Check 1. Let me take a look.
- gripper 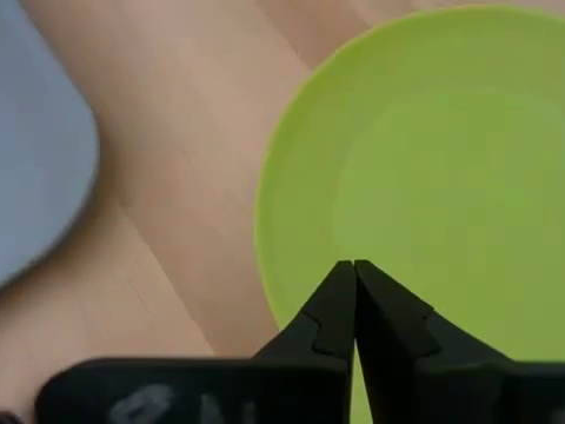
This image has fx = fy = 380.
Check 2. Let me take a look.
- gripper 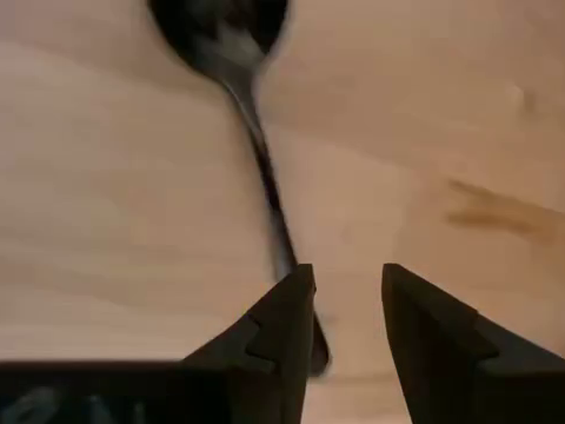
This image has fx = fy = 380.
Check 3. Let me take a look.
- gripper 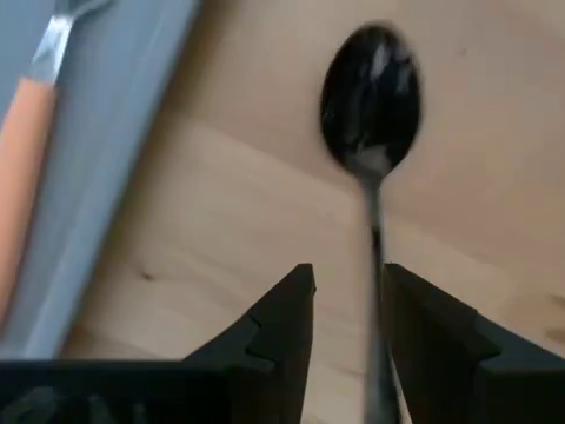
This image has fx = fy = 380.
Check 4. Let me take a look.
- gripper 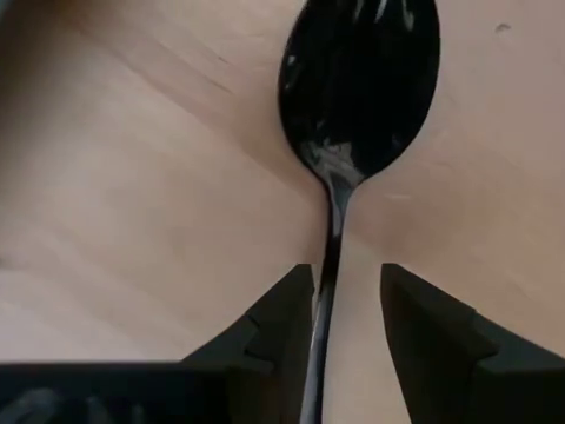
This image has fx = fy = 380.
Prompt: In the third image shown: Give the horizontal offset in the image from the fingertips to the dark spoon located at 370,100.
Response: right: 0.3 inches

